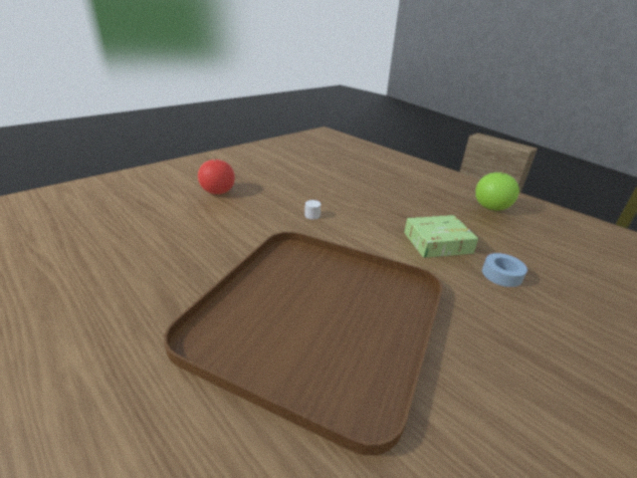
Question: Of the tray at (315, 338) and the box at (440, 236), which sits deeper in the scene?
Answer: box

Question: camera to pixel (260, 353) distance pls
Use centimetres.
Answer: 38

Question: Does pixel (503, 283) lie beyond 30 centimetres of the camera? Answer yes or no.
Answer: Yes

